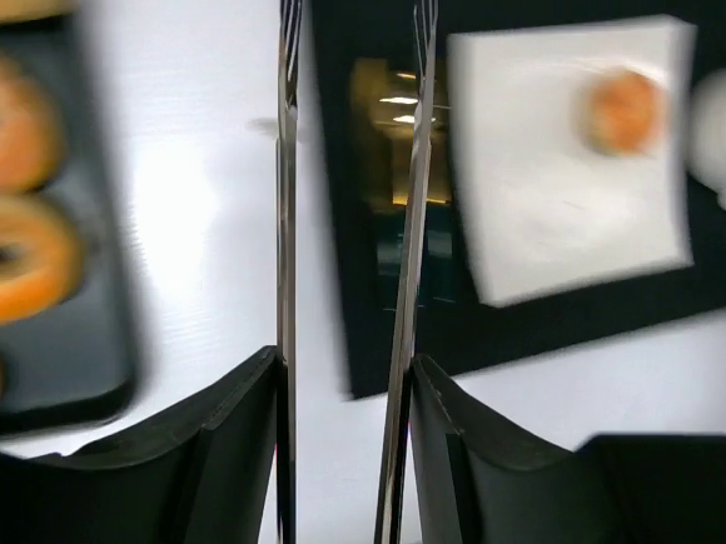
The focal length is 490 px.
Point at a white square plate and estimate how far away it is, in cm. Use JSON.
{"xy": [561, 215], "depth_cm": 42.6}
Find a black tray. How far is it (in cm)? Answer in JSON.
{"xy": [467, 334], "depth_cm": 42.8}
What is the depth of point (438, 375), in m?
0.12
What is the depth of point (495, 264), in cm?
41.1
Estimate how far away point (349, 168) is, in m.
0.38
